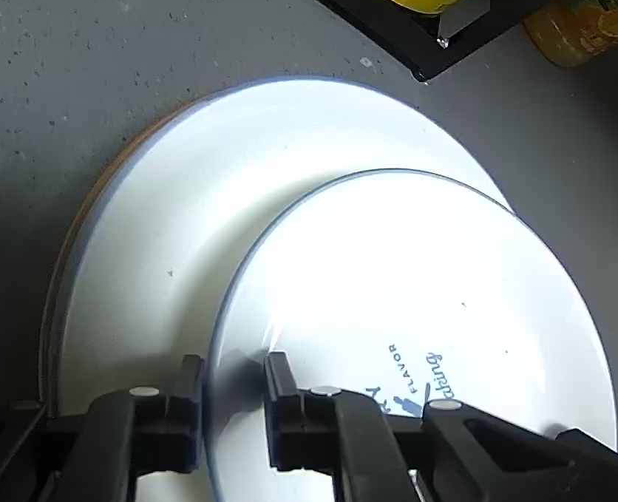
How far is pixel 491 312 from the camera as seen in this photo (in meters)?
0.205

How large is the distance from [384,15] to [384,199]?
114 millimetres

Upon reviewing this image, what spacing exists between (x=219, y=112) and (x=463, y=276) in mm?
106

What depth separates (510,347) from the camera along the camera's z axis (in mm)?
206

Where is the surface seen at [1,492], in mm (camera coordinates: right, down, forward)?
(-42, 35, 63)

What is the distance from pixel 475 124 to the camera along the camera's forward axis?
30.0cm

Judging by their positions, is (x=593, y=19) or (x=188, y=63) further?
(x=593, y=19)

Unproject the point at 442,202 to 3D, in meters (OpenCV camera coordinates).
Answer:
(0.047, -0.017, 0.190)

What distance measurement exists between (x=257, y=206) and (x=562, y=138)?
11.21 inches

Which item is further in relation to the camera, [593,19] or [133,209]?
[593,19]

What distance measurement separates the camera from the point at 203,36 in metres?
0.210

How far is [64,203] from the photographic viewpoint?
0.551 feet

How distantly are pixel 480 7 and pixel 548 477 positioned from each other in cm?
34.3

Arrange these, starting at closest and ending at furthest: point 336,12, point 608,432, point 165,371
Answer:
1. point 165,371
2. point 608,432
3. point 336,12

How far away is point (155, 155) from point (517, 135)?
25.1 centimetres

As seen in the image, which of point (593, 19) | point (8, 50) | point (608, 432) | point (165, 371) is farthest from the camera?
point (593, 19)

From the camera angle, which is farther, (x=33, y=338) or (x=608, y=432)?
(x=608, y=432)

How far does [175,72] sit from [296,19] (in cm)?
7.2

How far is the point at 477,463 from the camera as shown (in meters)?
0.077

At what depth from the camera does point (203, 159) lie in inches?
6.17

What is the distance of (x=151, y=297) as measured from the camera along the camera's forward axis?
142mm

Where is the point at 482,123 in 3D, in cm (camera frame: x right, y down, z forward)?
(10.2, -7.3, 30.5)

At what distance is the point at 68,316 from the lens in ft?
0.423
